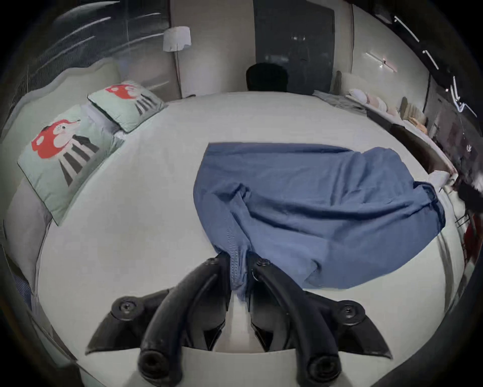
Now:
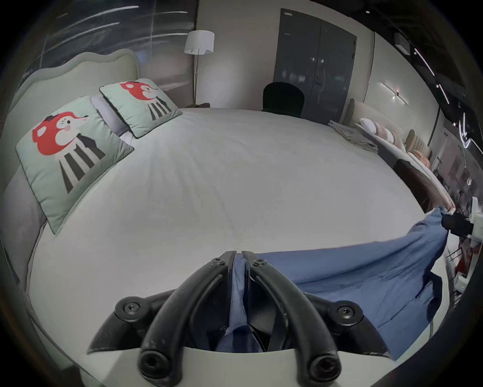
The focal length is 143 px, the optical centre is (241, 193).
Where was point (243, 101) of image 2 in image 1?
[227, 86]
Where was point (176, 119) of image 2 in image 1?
[163, 111]
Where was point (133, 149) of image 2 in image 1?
[124, 141]
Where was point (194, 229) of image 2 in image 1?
[174, 185]
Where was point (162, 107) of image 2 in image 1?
[147, 102]
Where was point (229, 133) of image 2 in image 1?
[210, 111]
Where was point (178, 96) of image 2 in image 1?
[164, 92]
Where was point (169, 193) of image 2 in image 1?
[155, 164]
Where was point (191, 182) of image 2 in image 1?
[174, 152]
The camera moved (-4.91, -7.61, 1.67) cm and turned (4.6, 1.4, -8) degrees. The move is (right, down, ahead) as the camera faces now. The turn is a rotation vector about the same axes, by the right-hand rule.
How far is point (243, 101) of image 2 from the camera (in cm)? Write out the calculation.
In image 1: (227, 86)
Lens distortion: too large to triangulate
Depth by eye ≈ 209.5 cm
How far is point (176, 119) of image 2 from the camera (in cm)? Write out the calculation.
In image 1: (163, 111)
Lens distortion: too large to triangulate
Depth by eye ≈ 70.6 cm
